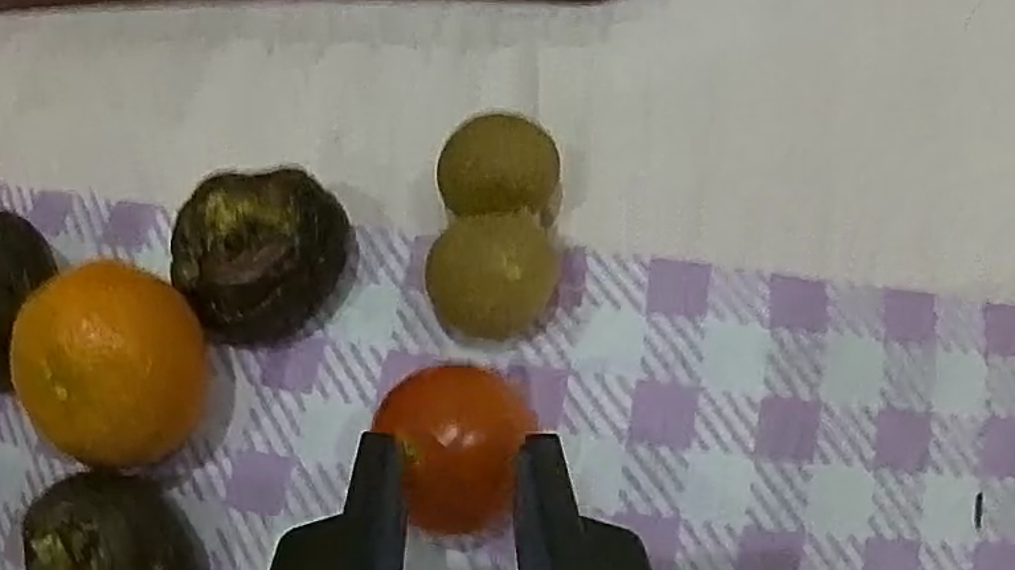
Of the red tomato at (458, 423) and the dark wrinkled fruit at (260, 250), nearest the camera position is the red tomato.
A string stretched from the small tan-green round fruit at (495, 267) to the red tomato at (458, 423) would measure 1.2 inches.
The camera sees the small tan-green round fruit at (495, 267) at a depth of 5.9 inches.
